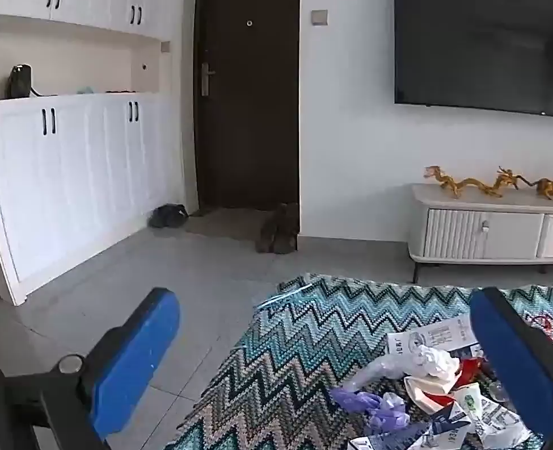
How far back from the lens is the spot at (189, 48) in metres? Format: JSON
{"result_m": 2.37}
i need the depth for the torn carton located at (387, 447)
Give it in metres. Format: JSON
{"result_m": 0.29}
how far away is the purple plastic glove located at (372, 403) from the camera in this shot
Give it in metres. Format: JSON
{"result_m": 0.35}
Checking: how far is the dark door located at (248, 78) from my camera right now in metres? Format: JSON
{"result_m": 2.35}
